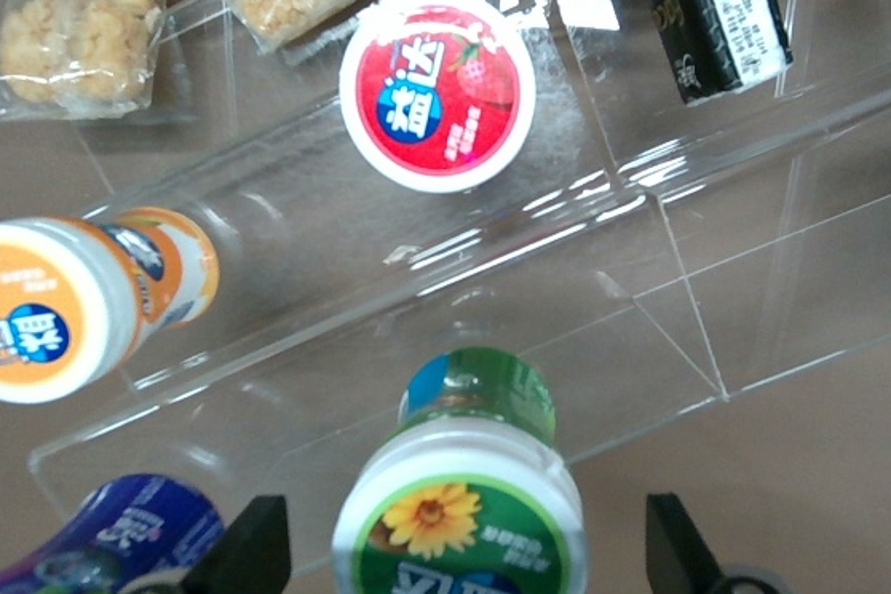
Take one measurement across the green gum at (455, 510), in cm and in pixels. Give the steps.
Real size: about 5.0 cm
Edges: (340, 510), (582, 510)
Apparent size = 582 - 340 = 242 px
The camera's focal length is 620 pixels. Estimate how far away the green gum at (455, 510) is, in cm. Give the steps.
Depth = focal length * real size / apparent size = 620 * 5.0 / 242 = 12.8 cm
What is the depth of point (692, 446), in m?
0.37
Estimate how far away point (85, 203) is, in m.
0.34
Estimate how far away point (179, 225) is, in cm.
24.4
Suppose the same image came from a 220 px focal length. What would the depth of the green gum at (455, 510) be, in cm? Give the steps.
Depth = focal length * real size / apparent size = 220 * 5.0 / 242 = 4.5 cm
